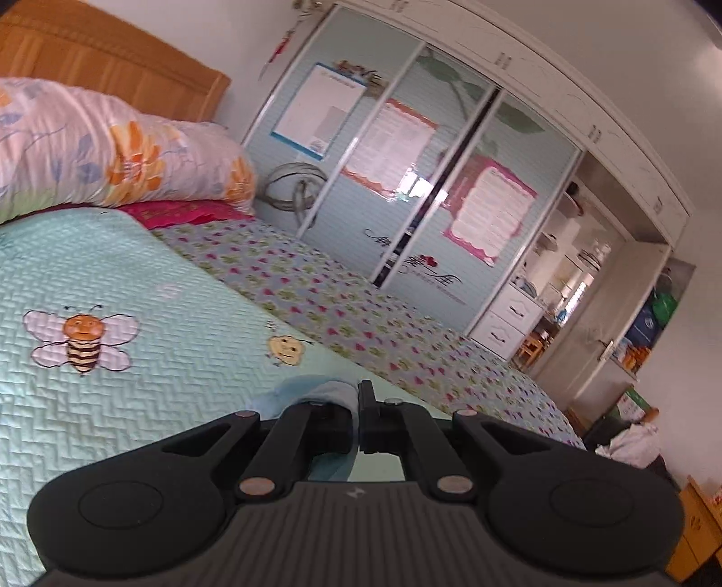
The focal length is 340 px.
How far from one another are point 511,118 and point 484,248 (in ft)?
3.10

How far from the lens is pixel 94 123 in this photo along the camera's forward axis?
421mm

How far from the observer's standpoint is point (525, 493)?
2.06 inches

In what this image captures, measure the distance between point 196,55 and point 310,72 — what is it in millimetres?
1011

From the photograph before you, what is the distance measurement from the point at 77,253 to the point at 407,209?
1984mm

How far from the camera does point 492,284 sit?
2.21 m

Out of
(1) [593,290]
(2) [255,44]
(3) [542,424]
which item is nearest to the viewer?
(3) [542,424]

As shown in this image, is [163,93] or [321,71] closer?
[163,93]

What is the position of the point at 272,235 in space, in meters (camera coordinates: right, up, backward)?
(-0.279, 0.240, -1.094)

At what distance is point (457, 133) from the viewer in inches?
76.14

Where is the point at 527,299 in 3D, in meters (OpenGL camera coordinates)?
(1.244, 0.054, -2.203)

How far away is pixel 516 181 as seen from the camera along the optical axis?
196.3 centimetres

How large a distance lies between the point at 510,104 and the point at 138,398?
2.45 meters

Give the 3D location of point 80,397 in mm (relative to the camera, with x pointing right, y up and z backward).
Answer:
(-305, -101, -270)

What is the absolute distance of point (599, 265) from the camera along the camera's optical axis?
275.6cm

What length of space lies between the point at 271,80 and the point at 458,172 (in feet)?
4.59

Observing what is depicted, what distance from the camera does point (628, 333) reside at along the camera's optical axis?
6.800 feet

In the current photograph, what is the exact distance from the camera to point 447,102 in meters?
1.87

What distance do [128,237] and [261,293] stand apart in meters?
0.32

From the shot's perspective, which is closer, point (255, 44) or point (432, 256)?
point (255, 44)

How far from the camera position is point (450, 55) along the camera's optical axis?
174.5cm

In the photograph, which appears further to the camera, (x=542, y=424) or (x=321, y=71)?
(x=321, y=71)

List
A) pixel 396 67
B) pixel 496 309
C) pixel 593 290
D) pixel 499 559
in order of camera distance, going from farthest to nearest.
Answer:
1. pixel 593 290
2. pixel 496 309
3. pixel 396 67
4. pixel 499 559
